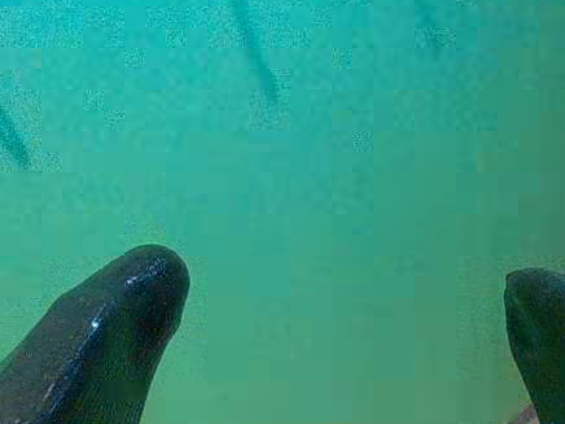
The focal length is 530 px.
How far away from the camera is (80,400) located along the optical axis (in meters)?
0.064

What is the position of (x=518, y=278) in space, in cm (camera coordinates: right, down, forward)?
(4.4, 1.2, 9.7)

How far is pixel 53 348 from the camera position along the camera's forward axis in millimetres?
66

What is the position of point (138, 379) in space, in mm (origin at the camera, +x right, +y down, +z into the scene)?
(-23, 26, 82)

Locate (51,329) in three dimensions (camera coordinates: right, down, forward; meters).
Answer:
(-0.030, 0.016, 0.069)

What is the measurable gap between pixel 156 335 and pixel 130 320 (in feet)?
0.040

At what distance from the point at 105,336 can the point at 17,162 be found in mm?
114

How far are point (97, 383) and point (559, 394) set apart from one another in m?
0.069

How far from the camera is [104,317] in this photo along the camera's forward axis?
0.072 meters

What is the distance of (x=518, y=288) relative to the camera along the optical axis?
0.095 meters

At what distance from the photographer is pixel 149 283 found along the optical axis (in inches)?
3.42

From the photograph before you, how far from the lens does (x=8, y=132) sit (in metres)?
0.161

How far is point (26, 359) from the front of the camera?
0.065 meters

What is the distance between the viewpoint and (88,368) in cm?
6.6

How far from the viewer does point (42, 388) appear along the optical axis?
6.1 cm
